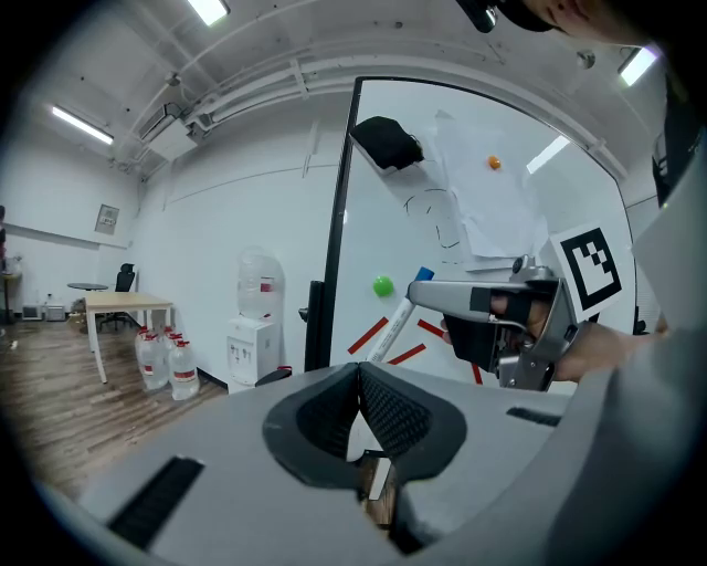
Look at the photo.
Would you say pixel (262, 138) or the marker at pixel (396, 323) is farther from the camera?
Pixel (262, 138) is the more distant one.
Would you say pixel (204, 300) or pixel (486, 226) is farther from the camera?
Pixel (204, 300) is the more distant one.
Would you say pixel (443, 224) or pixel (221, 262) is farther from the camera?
Pixel (221, 262) is the more distant one.
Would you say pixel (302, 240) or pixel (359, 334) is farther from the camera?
Pixel (302, 240) is the more distant one.
